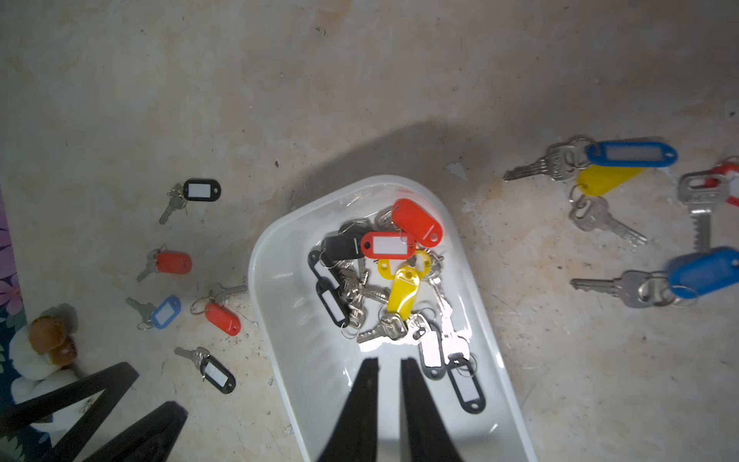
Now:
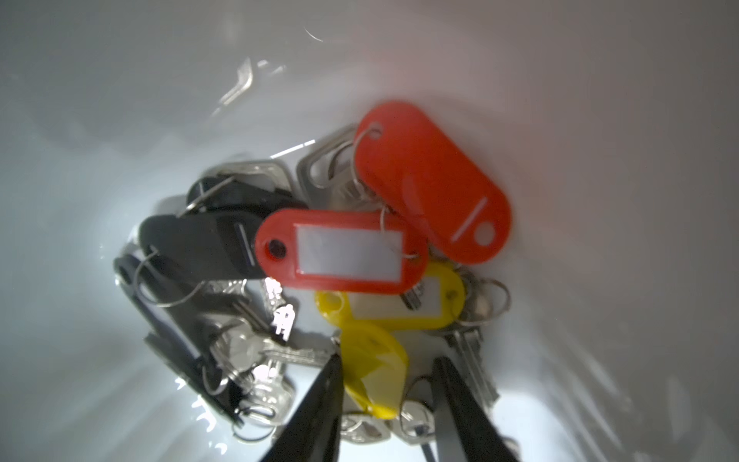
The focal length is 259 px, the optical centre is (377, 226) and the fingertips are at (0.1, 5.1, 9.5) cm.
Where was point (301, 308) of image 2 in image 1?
[371, 273]
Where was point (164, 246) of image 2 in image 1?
[330, 246]
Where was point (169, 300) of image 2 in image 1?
[328, 266]
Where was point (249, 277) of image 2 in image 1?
[355, 258]
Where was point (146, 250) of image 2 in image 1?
[322, 248]
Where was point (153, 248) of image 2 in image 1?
[324, 248]
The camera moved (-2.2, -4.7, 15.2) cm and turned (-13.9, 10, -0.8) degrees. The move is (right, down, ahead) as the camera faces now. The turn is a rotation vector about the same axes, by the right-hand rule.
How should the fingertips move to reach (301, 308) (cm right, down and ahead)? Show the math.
Same point in image 1: (371, 273)
Lens distortion: small
With the camera's turn undone = (371, 273) rotated by (13.9, -10, 0.8) degrees = (325, 209)
Parallax in y = 209 - 308 = -99 px
Pixels from centre = 209 - 226 = -17 px
Depth = (focal length × move down - pixels from centre × move ahead) / parallax = (259 × (-4.7) - (-17) × 15.2) / (-99) = (-1217.3 - (-258.4)) / (-99) = -958.9 / (-99) = 9.7 cm
Right of the camera ≈ -2.8 cm
Down from the camera ≈ 2.9 cm
From the fingertips = (right, down, depth) - fingertips = (-2.8, 2.9, 9.7) - (0.1, 5.1, 9.5) = (-2.9, -2.2, 0.2) cm
Between the fingers? no
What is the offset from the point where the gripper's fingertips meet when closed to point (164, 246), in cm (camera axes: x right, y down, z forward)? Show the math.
Same point in image 1: (330, 246)
Lens distortion: small
With the camera's turn undone = (330, 246) rotated by (13.9, -10, 0.8) degrees = (280, 181)
Parallax in x = 280 - 164 = 116 px
Pixels from centre = 280 - 377 = -97 px
Depth = (focal length × move right - pixels from centre × move ahead) / parallax = (259 × (-2.2) - (-97) × 15.2) / 116 = (-569.8 - (-1474.4)) / 116 = 904.6 / 116 = 7.8 cm
Right of the camera = (x - centre x) × depth / focal length = (164 - 377) × 7.8 / 259 = -6.4 cm
Down from the camera = (y - centre y) × depth / focal length = (246 - 226) × 7.8 / 259 = 0.6 cm
From the fingertips = (right, down, depth) - fingertips = (-6.4, 0.6, 7.8) - (0.1, 5.1, 9.5) = (-6.5, -4.5, -1.7) cm
Between the fingers? no
